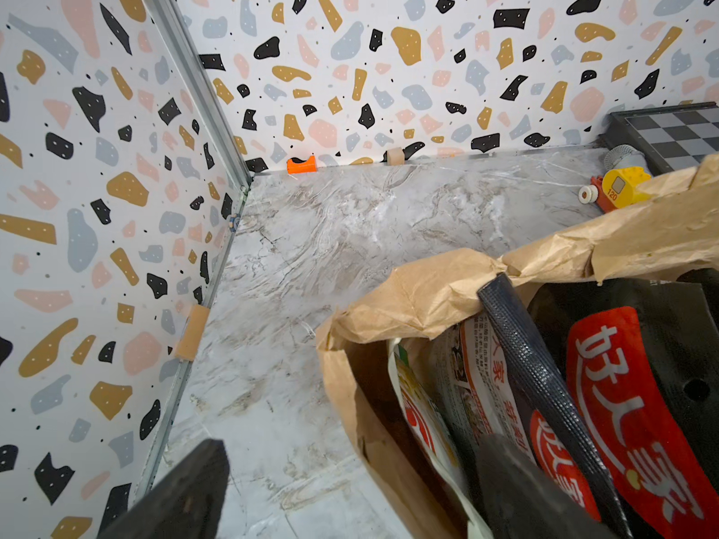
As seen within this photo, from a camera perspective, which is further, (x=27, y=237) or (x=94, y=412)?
(x=94, y=412)

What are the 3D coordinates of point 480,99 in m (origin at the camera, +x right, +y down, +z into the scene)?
(0.221, -0.291, 0.570)

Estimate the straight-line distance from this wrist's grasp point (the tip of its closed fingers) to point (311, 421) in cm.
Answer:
29.4

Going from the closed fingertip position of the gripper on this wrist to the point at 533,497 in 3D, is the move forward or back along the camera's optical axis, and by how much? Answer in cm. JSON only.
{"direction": "back", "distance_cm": 2.6}

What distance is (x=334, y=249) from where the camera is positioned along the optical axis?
50.6 cm

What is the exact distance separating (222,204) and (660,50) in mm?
796

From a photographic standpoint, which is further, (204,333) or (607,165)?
(607,165)

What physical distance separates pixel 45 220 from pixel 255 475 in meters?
0.329

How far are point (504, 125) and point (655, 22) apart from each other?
228mm

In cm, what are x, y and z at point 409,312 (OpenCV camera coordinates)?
(2.5, 2.1, 15.2)

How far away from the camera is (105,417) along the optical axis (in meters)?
0.339

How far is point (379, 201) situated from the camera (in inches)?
22.13

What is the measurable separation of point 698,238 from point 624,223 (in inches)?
1.03

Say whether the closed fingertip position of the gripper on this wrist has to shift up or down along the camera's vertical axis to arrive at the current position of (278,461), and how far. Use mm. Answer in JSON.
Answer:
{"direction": "down", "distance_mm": 152}

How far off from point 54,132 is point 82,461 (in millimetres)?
326

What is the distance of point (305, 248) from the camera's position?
512 mm

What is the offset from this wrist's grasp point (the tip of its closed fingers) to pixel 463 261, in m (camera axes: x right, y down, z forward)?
(0.055, -0.057, 0.063)

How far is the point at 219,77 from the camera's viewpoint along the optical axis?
0.531 metres

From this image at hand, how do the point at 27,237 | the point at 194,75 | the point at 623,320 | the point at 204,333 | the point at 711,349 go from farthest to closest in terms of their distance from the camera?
the point at 194,75
the point at 204,333
the point at 27,237
the point at 623,320
the point at 711,349

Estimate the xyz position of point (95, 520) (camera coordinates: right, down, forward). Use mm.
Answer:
(-295, 262, 321)

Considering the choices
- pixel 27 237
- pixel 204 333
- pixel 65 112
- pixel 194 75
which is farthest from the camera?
pixel 194 75

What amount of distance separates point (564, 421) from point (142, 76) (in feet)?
1.899

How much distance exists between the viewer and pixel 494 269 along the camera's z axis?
6.07 inches

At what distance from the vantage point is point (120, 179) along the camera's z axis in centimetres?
38.1

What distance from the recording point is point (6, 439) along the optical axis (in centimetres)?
25.3

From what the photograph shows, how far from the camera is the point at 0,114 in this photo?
26.8cm

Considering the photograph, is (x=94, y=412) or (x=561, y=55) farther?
(x=561, y=55)
